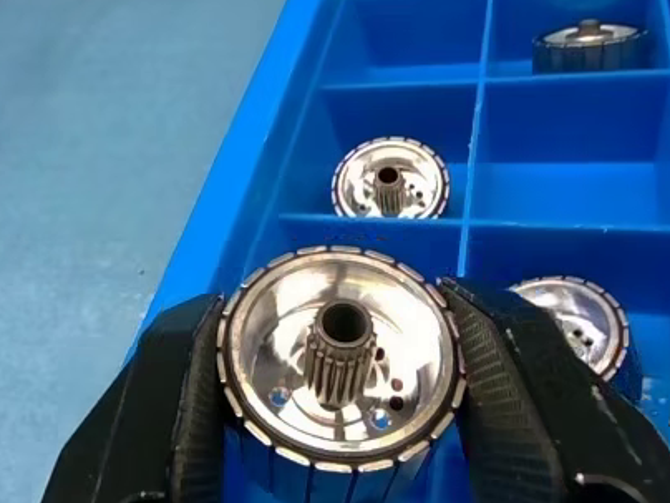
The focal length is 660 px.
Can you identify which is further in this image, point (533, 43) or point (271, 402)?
point (533, 43)

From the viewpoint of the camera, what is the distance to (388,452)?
0.281 feet

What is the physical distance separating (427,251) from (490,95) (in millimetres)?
62

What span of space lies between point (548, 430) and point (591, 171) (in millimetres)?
168

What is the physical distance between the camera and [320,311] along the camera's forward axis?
91 millimetres

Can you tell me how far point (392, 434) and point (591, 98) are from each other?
15.3 centimetres

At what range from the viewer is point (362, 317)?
9.1cm

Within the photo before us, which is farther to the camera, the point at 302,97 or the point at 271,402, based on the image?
the point at 302,97

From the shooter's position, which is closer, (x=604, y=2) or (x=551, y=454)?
(x=551, y=454)

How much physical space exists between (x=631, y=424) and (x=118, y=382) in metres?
0.056

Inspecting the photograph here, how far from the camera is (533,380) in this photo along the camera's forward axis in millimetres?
75

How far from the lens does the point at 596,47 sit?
0.218 meters

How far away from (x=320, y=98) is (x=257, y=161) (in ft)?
0.177

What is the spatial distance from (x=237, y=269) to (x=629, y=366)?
9.2cm

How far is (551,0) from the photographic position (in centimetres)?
23.3

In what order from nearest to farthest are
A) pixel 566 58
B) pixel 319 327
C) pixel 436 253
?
pixel 319 327
pixel 436 253
pixel 566 58

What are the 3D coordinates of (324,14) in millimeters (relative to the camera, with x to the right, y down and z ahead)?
(-4, -79, 215)

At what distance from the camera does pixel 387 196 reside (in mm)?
195

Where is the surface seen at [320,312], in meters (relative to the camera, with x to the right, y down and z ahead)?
(-0.002, 0.009, 0.091)

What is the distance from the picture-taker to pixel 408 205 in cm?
19.7

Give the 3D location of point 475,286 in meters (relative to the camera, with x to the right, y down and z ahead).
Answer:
(0.021, 0.005, 0.100)

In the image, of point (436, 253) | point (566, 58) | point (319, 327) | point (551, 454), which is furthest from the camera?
point (566, 58)

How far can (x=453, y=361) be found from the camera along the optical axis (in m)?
0.093
